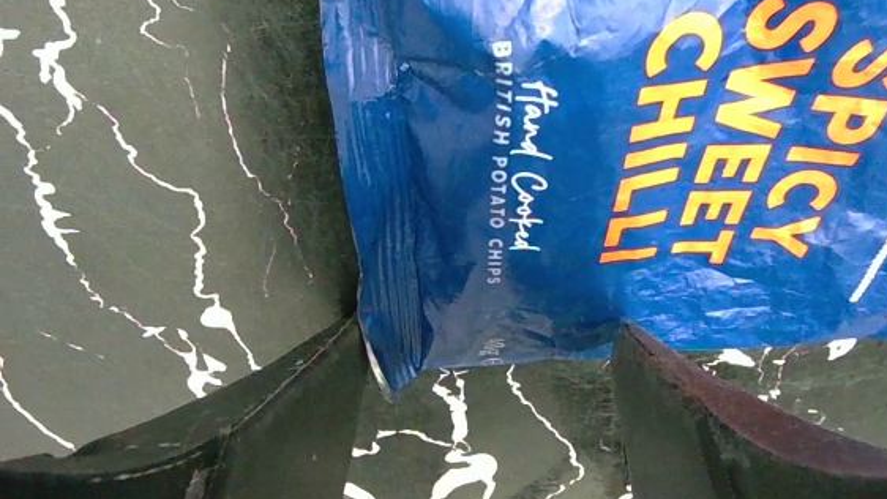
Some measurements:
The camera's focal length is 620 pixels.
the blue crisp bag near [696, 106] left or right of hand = right
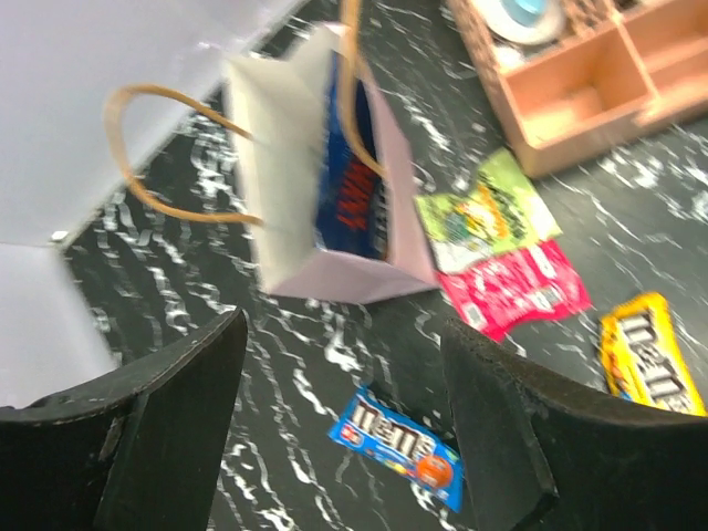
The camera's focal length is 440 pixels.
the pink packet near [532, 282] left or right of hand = right
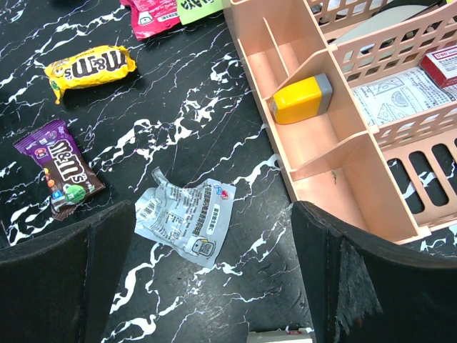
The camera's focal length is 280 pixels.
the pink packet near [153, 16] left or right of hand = left
